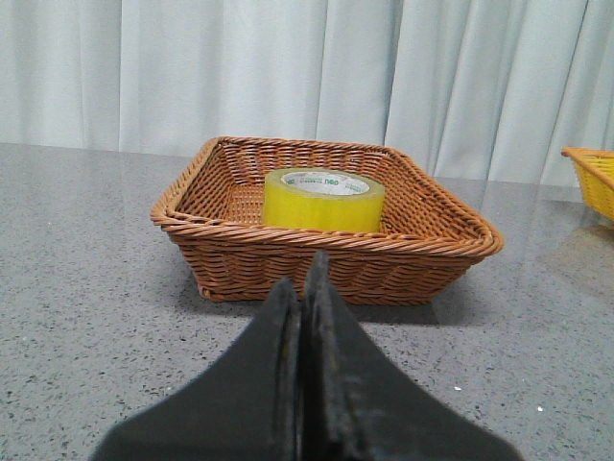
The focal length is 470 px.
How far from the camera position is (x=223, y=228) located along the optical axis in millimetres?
287

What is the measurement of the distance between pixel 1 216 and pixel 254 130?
1.314 ft

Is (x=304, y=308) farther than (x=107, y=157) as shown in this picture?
No

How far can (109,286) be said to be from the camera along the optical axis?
34.6 centimetres

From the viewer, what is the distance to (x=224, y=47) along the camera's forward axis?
731 millimetres

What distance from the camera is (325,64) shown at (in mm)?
737

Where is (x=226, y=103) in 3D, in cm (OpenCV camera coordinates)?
(-13.0, -17.0, 75.8)

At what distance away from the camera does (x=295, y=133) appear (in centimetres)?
77.6

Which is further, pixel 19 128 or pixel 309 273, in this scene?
pixel 19 128

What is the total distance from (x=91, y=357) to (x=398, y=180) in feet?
1.210

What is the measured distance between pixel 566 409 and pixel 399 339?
0.325ft

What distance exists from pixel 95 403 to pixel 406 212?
1.068 feet

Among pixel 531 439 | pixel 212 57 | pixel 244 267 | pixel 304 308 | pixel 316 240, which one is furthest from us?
pixel 212 57

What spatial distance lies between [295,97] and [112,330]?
53.7 centimetres

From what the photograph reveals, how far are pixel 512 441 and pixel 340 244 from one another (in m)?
0.137

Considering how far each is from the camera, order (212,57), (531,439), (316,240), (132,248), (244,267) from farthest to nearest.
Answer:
1. (212,57)
2. (132,248)
3. (244,267)
4. (316,240)
5. (531,439)

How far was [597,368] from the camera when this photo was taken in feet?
0.989

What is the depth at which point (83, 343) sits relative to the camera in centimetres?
27.9

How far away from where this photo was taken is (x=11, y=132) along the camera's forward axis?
0.759m

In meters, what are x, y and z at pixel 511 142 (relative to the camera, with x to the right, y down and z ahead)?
(0.345, -0.113, 0.801)

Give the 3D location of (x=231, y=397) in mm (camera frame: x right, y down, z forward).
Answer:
(-11, 27, 67)

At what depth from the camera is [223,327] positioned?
306 millimetres

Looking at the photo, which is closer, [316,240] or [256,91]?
[316,240]
